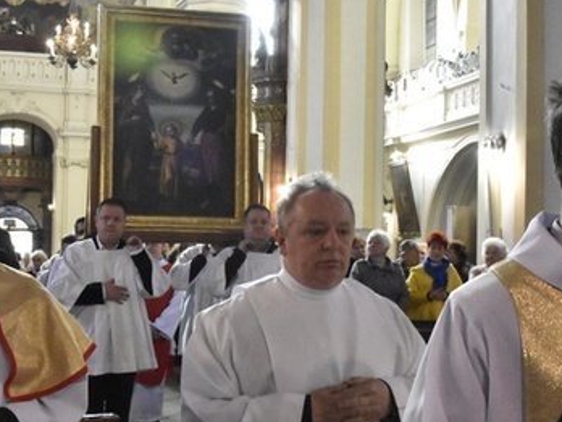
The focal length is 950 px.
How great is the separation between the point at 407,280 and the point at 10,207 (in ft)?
66.3

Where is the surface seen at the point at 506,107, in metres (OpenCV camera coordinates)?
(1.50, -0.68, 6.40)

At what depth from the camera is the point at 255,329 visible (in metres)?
2.83

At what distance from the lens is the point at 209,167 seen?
32.8 feet

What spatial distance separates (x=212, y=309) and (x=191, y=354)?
189 millimetres

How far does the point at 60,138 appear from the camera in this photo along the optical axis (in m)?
25.1

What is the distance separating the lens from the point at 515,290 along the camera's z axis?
5.66 ft

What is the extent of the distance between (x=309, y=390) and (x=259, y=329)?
0.77 feet

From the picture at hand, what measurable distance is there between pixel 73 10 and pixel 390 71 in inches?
359

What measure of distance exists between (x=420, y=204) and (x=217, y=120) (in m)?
11.2

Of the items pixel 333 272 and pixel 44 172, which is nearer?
pixel 333 272

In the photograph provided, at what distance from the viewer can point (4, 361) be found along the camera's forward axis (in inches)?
96.1

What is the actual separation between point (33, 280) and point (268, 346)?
715 mm

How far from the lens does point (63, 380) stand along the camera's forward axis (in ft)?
8.00

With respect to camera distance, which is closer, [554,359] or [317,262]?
[554,359]

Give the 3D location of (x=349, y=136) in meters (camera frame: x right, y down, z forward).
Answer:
(0.79, -0.85, 10.99)

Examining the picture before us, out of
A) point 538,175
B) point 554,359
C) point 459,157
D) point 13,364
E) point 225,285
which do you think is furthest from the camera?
point 459,157

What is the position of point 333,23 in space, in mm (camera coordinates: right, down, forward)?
(595, -2128, 10995)

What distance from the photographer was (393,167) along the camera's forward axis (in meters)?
21.4

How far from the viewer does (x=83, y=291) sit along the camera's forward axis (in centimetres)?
642

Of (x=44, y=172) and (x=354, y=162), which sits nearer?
(x=354, y=162)

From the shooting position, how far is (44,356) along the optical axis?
247 centimetres

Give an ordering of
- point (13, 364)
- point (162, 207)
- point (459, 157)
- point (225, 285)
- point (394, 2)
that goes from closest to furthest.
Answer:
point (13, 364) → point (225, 285) → point (162, 207) → point (459, 157) → point (394, 2)
